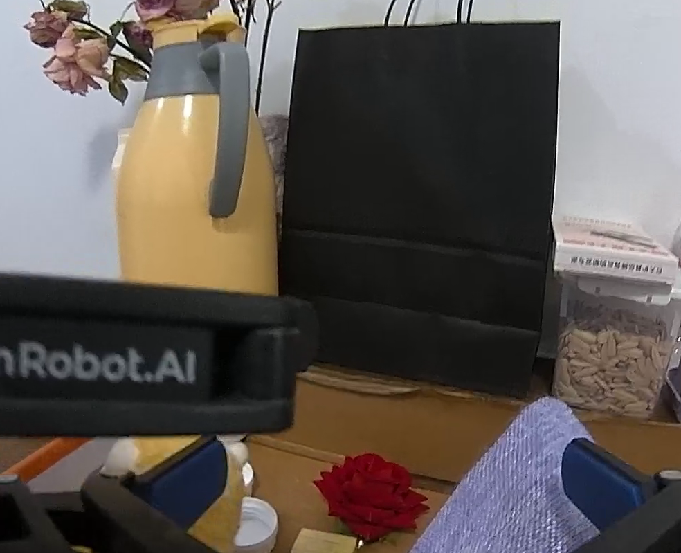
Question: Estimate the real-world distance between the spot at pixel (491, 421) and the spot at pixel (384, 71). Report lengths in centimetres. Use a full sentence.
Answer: The distance of the spot at pixel (491, 421) from the spot at pixel (384, 71) is about 31.8 centimetres.

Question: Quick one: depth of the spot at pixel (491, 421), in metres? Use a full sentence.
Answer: In this image, the depth of the spot at pixel (491, 421) is roughly 0.285 metres.

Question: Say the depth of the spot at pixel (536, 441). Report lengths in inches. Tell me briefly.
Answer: The depth of the spot at pixel (536, 441) is 7.3 inches.

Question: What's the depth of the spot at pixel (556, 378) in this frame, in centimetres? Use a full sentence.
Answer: The distance between the lens and the spot at pixel (556, 378) is 41.7 centimetres.

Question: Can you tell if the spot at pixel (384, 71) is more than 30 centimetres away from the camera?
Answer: Yes

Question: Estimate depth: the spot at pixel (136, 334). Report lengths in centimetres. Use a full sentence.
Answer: The spot at pixel (136, 334) has a depth from the camera of 6.1 centimetres.

